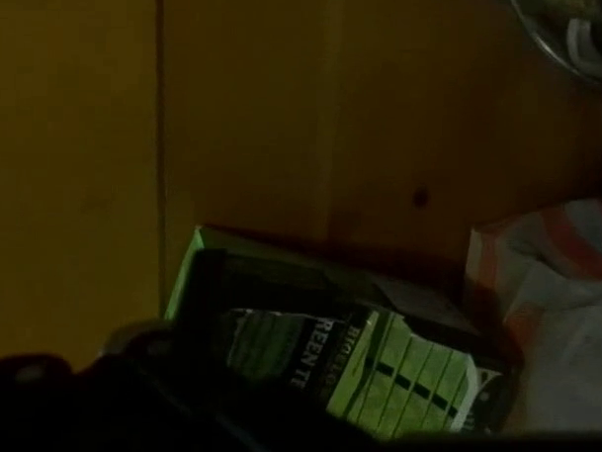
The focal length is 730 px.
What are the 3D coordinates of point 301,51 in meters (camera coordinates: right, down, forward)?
(0.000, -0.078, 0.320)

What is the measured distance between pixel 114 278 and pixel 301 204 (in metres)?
0.10

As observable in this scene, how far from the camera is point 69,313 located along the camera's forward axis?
34.4 centimetres

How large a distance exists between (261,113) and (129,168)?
6.4 centimetres

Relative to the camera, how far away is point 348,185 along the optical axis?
35.0 cm

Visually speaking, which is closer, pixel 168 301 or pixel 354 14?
pixel 354 14

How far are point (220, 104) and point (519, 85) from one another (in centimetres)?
14.5

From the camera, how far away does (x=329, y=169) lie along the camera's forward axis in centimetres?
34.4

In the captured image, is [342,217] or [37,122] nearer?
[37,122]

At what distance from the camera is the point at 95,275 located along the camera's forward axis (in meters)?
0.34

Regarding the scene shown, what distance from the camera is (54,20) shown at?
292 millimetres

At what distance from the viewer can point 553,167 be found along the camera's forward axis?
371 millimetres

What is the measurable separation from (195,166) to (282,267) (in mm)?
61

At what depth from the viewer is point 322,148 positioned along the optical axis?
0.34 metres

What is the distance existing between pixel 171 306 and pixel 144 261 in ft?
0.09

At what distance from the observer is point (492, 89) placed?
0.35m

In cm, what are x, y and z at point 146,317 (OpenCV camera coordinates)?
(-7.5, 4.4, 35.4)

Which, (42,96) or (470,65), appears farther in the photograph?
(470,65)

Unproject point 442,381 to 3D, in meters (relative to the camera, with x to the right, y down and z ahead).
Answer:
(0.064, 0.070, 0.334)

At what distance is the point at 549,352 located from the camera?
1.059 ft

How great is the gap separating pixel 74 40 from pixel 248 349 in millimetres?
152
